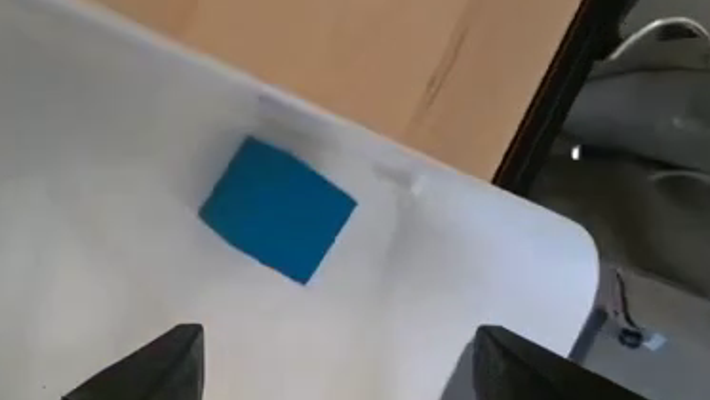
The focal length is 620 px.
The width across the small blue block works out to 4.0cm.
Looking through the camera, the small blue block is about 18.1cm away.
